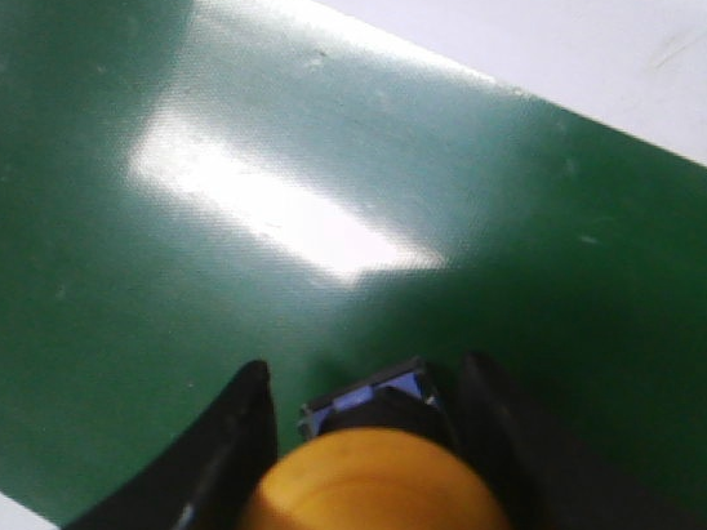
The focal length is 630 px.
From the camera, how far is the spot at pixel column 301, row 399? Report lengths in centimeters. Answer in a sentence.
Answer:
The z-distance from the camera to the spot at pixel column 301, row 399 is 15.9 centimeters.
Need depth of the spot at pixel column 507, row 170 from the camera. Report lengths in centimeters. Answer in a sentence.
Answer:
The distance between the lens and the spot at pixel column 507, row 170 is 15.1 centimeters.
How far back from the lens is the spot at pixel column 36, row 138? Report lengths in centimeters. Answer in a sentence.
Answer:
From the viewpoint of this photo, the spot at pixel column 36, row 138 is 17.2 centimeters away.
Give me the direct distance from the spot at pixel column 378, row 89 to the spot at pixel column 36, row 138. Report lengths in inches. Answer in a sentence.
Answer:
The vector from the spot at pixel column 378, row 89 to the spot at pixel column 36, row 138 has a length of 3.7 inches.
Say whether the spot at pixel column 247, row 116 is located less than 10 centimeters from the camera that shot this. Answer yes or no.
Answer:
no
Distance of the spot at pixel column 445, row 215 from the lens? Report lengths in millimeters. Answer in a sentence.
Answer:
The estimated depth of the spot at pixel column 445, row 215 from the camera is 153 millimeters.
